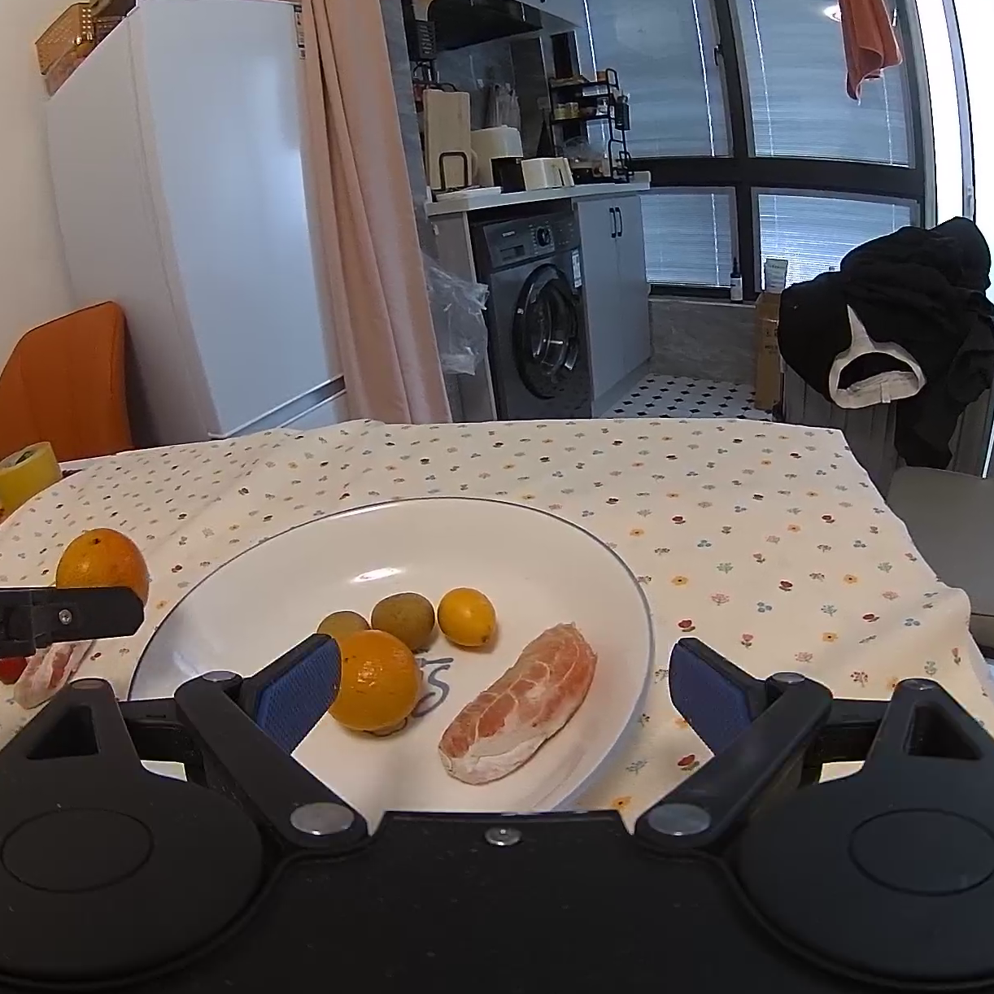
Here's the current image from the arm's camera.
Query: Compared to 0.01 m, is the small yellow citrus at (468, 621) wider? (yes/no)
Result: yes
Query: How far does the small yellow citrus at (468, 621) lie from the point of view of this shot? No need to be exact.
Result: 0.25 m
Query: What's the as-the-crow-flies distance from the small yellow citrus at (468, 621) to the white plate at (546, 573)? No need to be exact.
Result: 0.04 m
